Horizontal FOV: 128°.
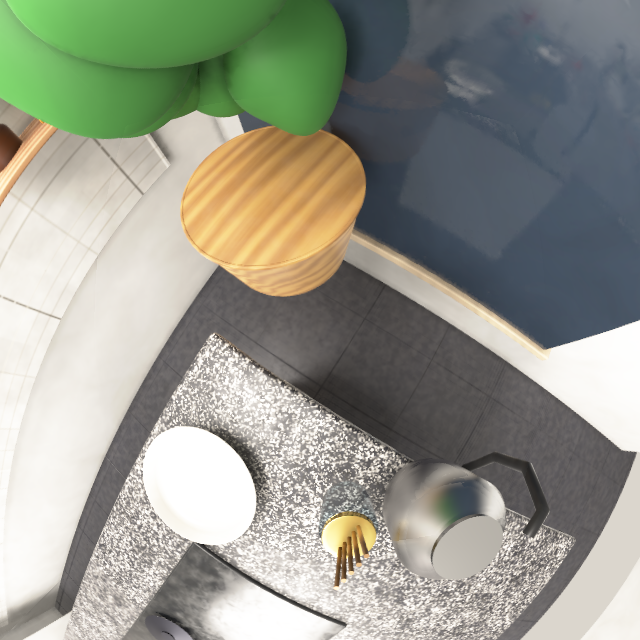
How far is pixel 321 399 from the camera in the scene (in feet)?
4.994

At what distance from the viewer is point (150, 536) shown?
548 millimetres

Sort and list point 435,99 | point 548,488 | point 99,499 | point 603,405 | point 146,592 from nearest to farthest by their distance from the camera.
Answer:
point 435,99
point 146,592
point 603,405
point 548,488
point 99,499

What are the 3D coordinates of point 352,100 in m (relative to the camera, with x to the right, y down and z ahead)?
(0.075, -0.509, 0.528)

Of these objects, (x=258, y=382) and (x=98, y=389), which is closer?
(x=258, y=382)

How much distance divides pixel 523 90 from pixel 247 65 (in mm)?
441

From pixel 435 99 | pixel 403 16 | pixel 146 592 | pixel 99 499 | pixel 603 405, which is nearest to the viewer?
pixel 403 16

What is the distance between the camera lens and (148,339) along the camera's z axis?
4.863 ft

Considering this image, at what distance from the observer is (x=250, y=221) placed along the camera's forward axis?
1.713 ft

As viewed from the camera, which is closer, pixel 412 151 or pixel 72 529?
pixel 412 151

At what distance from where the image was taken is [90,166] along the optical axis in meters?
0.634

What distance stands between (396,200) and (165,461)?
0.959m

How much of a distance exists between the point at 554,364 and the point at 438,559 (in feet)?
4.441

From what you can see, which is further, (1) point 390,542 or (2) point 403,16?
(1) point 390,542

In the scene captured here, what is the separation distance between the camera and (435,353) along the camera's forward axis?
1.540 m

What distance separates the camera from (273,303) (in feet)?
5.491

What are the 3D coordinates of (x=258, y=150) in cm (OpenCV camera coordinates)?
(-14.2, -39.1, 57.3)

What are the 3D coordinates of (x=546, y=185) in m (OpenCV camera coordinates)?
(0.464, -0.275, 0.413)

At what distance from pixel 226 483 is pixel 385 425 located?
107.2cm

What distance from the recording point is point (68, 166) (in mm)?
559

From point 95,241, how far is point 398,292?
1547mm

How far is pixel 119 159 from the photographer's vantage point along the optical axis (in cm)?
72.1

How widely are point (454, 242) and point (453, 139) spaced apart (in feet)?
1.189
